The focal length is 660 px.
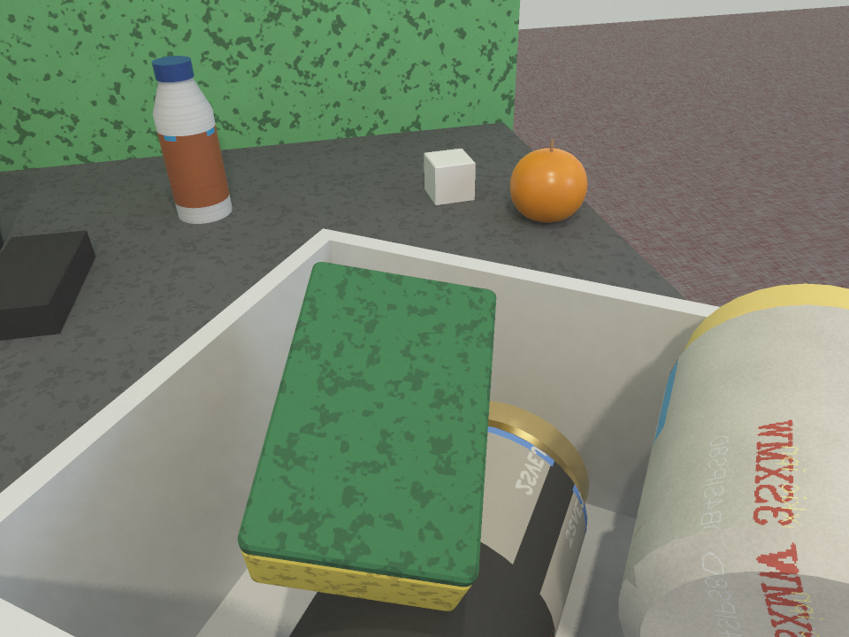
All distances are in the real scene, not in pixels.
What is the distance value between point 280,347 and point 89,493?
0.324ft

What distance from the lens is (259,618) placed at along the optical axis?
10.81 inches

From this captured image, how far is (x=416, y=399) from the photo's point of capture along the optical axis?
191 millimetres

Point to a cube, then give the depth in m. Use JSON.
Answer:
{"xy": [449, 176], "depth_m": 0.591}

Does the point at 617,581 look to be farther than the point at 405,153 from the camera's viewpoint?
No

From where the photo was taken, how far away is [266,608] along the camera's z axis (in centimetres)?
27.9

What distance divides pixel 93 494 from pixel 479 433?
0.388 feet

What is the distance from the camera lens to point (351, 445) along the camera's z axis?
18.0 centimetres

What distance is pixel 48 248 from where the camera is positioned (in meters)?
0.499

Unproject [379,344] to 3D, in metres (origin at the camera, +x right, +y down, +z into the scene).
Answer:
(-0.013, 0.008, 0.200)

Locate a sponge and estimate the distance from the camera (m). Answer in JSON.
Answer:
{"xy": [377, 442], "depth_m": 0.182}

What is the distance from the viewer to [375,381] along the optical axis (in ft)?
0.631

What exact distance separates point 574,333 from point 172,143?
409 millimetres

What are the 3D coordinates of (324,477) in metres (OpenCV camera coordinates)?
(-0.026, 0.042, 0.174)

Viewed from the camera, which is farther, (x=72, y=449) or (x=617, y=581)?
(x=617, y=581)

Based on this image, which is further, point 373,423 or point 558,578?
point 558,578

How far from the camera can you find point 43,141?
68.6cm

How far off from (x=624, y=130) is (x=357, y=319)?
289.1 centimetres

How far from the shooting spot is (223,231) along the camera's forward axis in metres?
0.571
